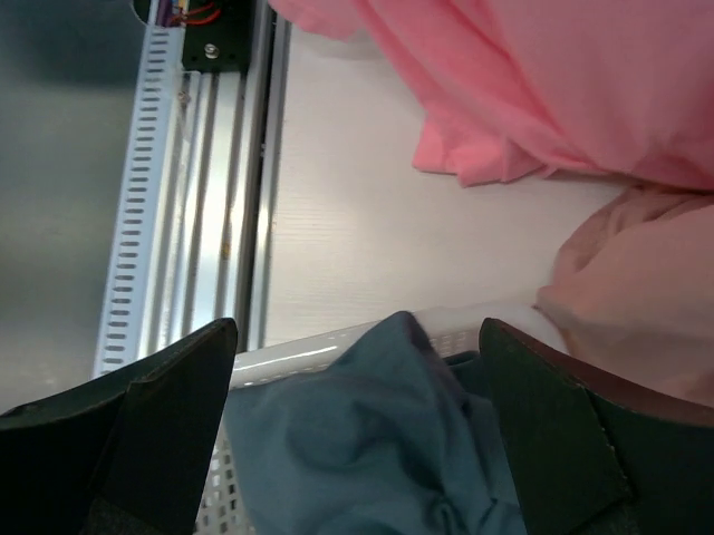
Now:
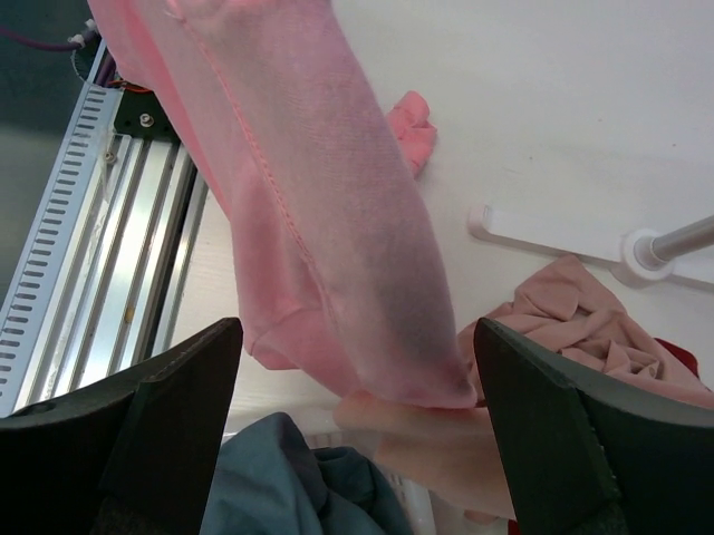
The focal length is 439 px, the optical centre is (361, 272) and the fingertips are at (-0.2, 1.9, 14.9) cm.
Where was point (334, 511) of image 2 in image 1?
[474, 409]
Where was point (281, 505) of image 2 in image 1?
[420, 400]
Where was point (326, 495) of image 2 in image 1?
[464, 393]
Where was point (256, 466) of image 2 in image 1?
[384, 369]
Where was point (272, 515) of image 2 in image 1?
[412, 412]
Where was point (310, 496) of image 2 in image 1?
[449, 391]
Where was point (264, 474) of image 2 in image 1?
[396, 374]
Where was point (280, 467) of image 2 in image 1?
[413, 364]
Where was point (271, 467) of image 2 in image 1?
[403, 366]
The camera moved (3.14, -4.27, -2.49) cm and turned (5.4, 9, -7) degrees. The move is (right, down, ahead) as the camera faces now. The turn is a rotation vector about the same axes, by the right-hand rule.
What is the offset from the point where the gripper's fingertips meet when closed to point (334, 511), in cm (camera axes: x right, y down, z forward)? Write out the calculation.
In image 1: (474, 409)
Lens distortion: small
Without the rotation = (474, 409) rotated by (-5.4, -9, 7) degrees = (386, 461)
Parallax in x = 386 - 334 = 52 px
Pixels from centre = 386 - 361 = 25 px
Depth = (focal length · move right - pixels from centre · move ahead) / parallax = (439 · 3.14 - 25 · (-2.49)) / 52 = (1378.46 - (-62.25)) / 52 = 1440.71 / 52 = 27.7 cm
Right of the camera ≈ -1.7 cm
Down from the camera ≈ 15.3 cm
From the fingertips = (right, down, depth) - fingertips = (-1.7, 15.3, 27.7) - (-0.2, 1.9, 14.9) = (-1.5, 13.4, 12.8) cm
Between the fingers? no
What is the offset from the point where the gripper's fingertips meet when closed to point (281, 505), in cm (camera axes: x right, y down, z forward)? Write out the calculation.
In image 1: (420, 400)
Lens distortion: small
Without the rotation = (420, 400) rotated by (-5.4, -9, 7) degrees = (333, 448)
Parallax in y = 448 - 505 = -57 px
Pixels from centre = 448 - 272 = 176 px
Depth = (focal length · move down - pixels from centre · move ahead) / parallax = (439 · (-4.27) - 176 · (-2.49)) / (-57) = (-1874.53 - (-438.24)) / (-57) = -1436.29 / (-57) = 25.2 cm
Right of the camera ≈ -4.6 cm
Down from the camera ≈ 13.6 cm
From the fingertips = (right, down, depth) - fingertips = (-4.6, 13.6, 25.2) - (-0.2, 1.9, 14.9) = (-4.4, 11.7, 10.3) cm
Between the fingers? no
